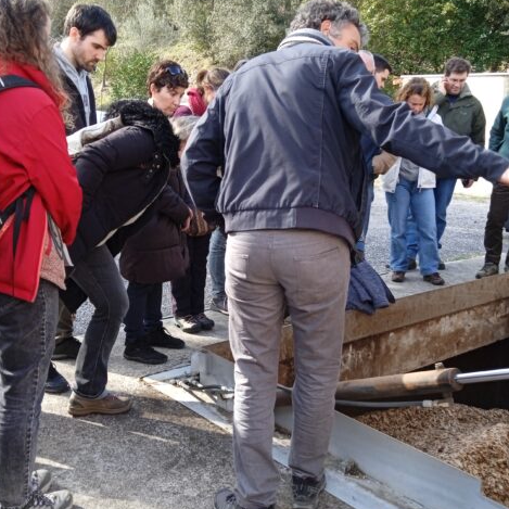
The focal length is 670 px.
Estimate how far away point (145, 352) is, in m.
3.630
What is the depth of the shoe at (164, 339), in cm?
403.4
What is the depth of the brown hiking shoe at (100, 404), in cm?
302.3
